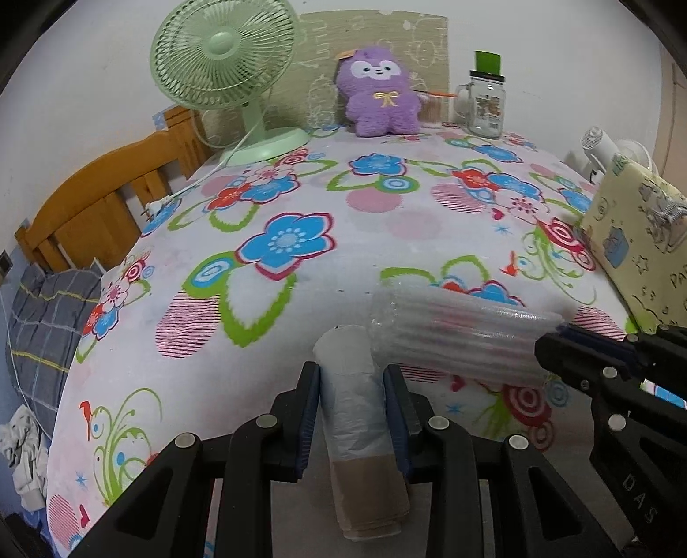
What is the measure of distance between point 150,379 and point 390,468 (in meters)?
0.15

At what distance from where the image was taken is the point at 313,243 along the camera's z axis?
0.21 m

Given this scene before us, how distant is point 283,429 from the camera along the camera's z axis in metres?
0.07

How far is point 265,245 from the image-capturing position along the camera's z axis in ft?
0.72

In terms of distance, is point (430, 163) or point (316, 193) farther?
point (430, 163)

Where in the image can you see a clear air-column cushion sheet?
[459,340]

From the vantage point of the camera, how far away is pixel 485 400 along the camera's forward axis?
111 mm

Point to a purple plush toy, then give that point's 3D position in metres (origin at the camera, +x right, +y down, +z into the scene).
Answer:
[379, 94], at (0.061, -0.327, 0.395)

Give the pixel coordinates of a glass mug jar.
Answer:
(486, 102)

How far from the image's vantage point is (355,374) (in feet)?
0.37

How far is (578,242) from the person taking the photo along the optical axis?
0.620ft

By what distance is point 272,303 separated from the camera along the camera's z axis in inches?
6.80

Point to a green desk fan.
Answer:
[225, 58]

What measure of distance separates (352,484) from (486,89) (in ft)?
1.95

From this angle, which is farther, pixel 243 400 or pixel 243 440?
pixel 243 400

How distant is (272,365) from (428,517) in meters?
0.11

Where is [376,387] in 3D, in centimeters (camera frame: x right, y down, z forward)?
(1.4, 4.6, 10.8)

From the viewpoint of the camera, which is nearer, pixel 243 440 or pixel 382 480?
pixel 243 440

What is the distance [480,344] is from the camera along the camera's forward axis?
0.12 meters

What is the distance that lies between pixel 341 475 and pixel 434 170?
32.4 centimetres

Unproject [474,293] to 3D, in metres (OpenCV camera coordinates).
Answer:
(0.084, 0.009, 0.160)

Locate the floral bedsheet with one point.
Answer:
(300, 190)
